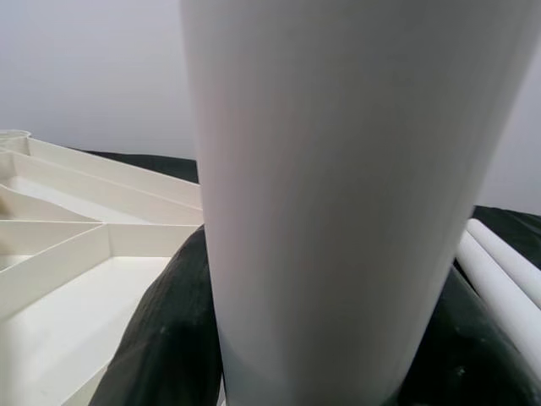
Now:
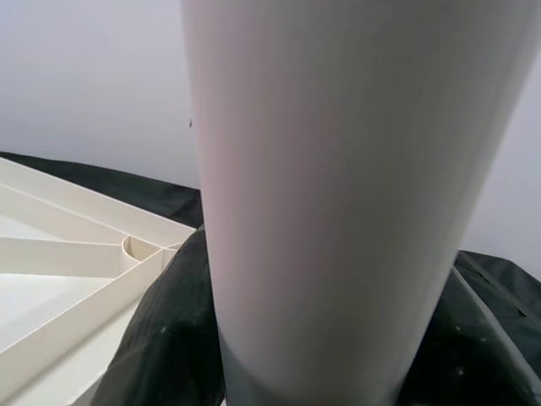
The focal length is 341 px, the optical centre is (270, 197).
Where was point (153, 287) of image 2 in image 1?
on the gripper
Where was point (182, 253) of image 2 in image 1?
on the gripper
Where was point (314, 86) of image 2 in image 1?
out of view
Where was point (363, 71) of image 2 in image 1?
out of view
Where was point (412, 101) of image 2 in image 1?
out of view
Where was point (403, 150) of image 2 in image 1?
out of view
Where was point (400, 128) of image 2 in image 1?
out of view
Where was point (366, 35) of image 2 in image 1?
out of view
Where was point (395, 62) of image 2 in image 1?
out of view
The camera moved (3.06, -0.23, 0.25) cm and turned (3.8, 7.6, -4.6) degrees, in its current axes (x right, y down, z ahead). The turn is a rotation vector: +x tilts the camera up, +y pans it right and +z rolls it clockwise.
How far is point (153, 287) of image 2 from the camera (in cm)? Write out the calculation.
In image 1: it moves with the camera, so can't triangulate
Depth by eye ≈ 6.5 cm
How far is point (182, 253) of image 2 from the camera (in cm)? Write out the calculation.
In image 1: it moves with the camera, so can't triangulate
Depth by eye ≈ 7.0 cm
